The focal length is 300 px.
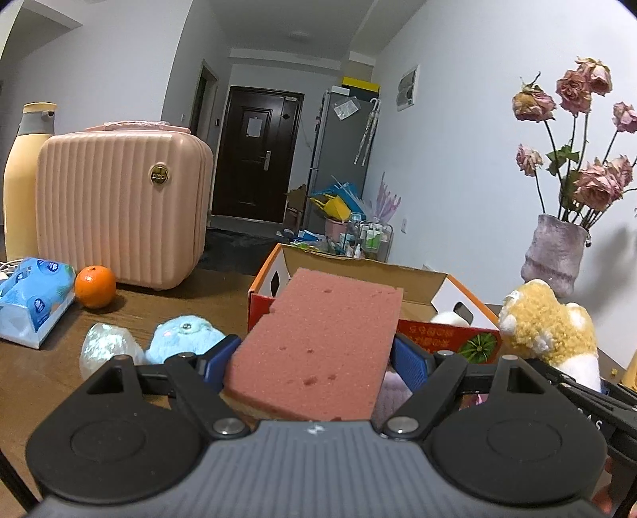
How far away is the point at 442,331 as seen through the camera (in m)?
0.320

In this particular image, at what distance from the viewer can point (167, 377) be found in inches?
3.36

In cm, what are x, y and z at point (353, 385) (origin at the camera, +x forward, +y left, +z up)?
(11.4, -1.5, -4.8)

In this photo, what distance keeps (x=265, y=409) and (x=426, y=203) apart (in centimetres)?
165.6

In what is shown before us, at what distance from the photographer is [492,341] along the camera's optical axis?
326 mm

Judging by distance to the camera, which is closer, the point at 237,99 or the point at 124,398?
the point at 124,398

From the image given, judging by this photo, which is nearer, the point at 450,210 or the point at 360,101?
the point at 450,210

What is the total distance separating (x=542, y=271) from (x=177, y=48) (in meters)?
2.947

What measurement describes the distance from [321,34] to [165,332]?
3.927 metres

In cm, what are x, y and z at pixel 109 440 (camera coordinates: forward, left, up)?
(4.4, 4.5, -3.7)

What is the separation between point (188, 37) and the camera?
2021mm

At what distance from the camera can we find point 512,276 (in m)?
0.852

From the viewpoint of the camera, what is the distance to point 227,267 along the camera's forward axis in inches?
45.97

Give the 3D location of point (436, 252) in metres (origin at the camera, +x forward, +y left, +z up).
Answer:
(1.414, -0.598, 0.072)

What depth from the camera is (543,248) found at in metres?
0.467

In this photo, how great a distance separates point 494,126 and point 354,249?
1318 millimetres

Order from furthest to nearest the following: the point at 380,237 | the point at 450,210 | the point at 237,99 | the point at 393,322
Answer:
1. the point at 237,99
2. the point at 380,237
3. the point at 450,210
4. the point at 393,322

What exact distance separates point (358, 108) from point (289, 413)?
10.092 feet

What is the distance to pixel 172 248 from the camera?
1.239ft

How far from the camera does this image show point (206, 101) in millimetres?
3363

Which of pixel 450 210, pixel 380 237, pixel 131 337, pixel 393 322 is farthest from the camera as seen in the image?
pixel 380 237

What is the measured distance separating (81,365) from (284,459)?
240 millimetres

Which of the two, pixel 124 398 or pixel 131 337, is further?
pixel 131 337
